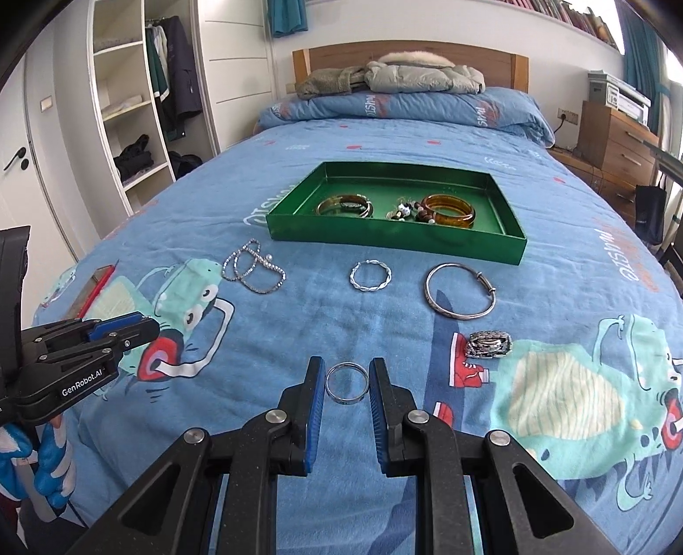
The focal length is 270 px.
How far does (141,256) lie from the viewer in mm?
374

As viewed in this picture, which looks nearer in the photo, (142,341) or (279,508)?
(279,508)

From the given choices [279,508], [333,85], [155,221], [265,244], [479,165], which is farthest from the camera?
[333,85]

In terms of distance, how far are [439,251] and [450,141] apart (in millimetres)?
680

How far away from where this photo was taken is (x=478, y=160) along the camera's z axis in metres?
0.581

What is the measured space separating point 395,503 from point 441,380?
92 millimetres

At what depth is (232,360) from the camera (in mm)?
212

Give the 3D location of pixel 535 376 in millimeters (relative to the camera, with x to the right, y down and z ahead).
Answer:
(149, 73, 158)

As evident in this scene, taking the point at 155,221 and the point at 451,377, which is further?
the point at 155,221

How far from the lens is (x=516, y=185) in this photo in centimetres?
44.7

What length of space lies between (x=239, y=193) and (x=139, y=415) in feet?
1.386

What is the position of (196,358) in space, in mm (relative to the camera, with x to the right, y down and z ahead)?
(-135, 73, 216)

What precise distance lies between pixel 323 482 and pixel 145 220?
2.169ft

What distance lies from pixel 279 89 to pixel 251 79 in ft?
1.050

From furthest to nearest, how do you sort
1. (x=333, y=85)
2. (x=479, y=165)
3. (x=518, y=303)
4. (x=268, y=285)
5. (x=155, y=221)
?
(x=333, y=85)
(x=479, y=165)
(x=155, y=221)
(x=268, y=285)
(x=518, y=303)

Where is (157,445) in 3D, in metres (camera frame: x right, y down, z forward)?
(-0.152, 0.134, 0.150)

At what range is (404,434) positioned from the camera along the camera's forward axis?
0.067 meters

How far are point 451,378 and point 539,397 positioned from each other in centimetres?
7.4

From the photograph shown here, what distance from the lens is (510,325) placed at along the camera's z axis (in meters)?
0.198

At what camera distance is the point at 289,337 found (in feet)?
0.727

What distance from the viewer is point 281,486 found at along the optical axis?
131 mm

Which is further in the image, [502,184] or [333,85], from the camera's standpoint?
[333,85]

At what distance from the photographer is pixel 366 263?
275 millimetres
